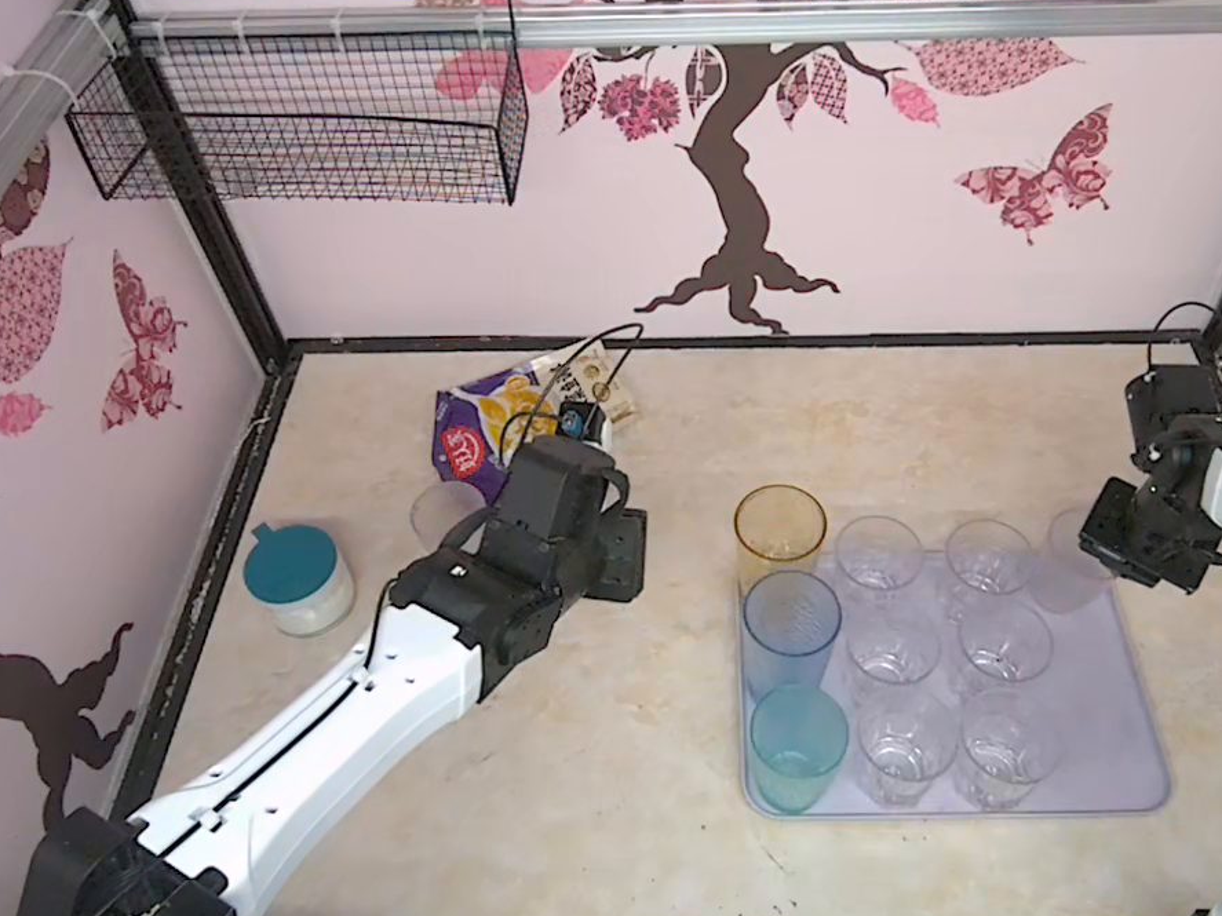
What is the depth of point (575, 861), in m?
0.852
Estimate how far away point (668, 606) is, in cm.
100.0
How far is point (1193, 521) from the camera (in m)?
0.751
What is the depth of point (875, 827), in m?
0.870
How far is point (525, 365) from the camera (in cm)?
119.2
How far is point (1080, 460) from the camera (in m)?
1.123
